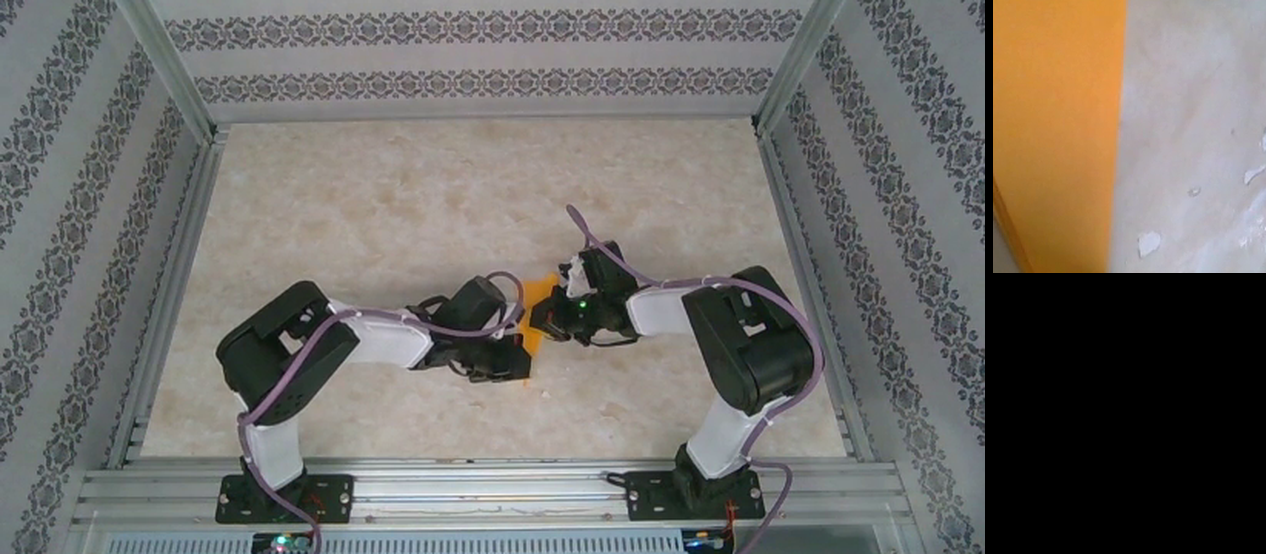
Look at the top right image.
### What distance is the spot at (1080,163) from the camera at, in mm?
Approx. 78 millimetres

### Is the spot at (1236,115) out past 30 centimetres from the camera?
No

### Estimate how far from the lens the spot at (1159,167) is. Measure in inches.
Approx. 3.7 inches

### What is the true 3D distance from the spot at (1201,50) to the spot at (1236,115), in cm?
Approx. 2.2 centimetres

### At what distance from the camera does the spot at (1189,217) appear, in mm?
Approx. 107 millimetres

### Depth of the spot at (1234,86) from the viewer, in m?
Approx. 0.108 metres

